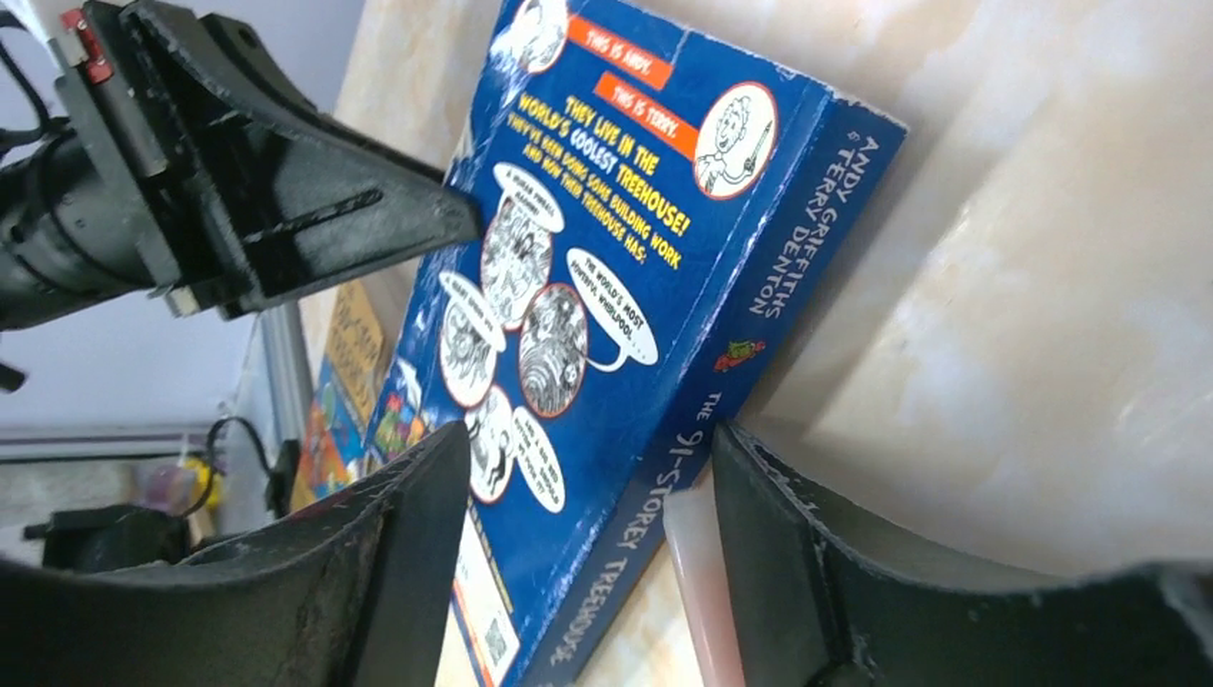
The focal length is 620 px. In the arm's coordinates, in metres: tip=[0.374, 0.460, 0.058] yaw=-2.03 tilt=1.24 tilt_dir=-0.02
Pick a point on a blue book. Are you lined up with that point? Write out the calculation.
Blue book: pixel (667, 165)
Going straight down, the gripper lands at: (616, 433)
Error right in the image ≈ 0.022 m
Error up in the image ≈ 0.061 m
Image right, in the arm's axes = (cos(yaw), sin(yaw)) = (cos(-2.03), sin(-2.03)) = (-0.443, -0.896)
Image up, in the arm's axes = (-sin(yaw), cos(yaw)) = (0.896, -0.443)
Move = error right × image right + error up × image up = 0.022 × (-0.443, -0.896) + 0.061 × (0.896, -0.443) = (0.045, -0.047) m
New position = tip + move = (0.374, 0.460) + (0.045, -0.047) = (0.419, 0.413) m
Length of the move = √(0.045² + (-0.047)²) = 0.065 m
Lined up (within 0.02 m)? 0.065 ≥ 0.02, so no
